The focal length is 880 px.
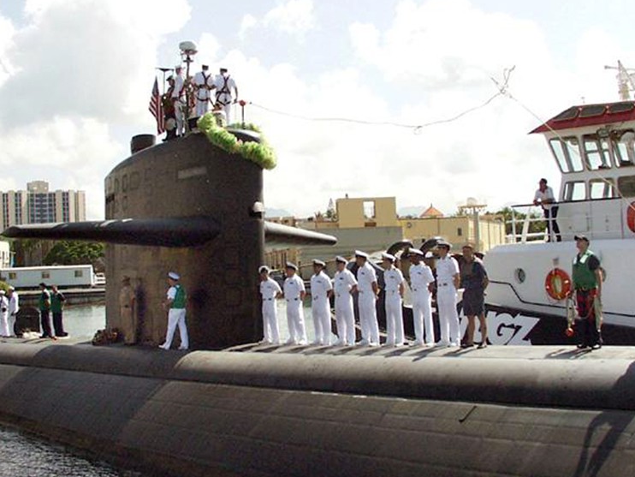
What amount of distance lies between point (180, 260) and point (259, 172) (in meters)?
1.63

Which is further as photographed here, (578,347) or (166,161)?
(166,161)

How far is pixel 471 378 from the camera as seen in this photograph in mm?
7636

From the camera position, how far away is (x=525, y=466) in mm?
6429

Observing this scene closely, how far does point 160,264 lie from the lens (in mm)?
12364

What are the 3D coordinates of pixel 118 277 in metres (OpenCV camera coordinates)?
(-3.10, 0.60, 13.56)

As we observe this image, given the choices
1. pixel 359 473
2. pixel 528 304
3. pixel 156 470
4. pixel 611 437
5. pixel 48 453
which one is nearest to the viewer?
pixel 611 437

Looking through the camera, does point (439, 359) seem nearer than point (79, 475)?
Yes

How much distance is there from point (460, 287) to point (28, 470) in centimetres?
594

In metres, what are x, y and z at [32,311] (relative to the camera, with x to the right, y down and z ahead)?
(-6.88, 1.76, 20.96)

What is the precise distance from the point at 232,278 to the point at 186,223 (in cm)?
99

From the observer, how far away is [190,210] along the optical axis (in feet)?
38.6

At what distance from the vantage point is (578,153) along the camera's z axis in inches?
599

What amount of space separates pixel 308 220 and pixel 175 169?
55645mm

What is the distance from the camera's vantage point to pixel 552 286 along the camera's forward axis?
1391 cm

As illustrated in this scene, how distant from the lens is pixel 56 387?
13211 millimetres

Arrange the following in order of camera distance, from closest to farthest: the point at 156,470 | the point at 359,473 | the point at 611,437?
the point at 611,437
the point at 359,473
the point at 156,470

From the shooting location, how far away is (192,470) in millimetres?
9320

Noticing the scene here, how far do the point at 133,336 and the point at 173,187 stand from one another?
97.9 inches

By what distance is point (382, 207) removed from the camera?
177 feet

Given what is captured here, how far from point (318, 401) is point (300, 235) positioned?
201 inches

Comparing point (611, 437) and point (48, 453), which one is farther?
point (48, 453)

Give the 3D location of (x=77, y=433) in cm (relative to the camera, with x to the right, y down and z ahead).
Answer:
(-326, 265, 1174)
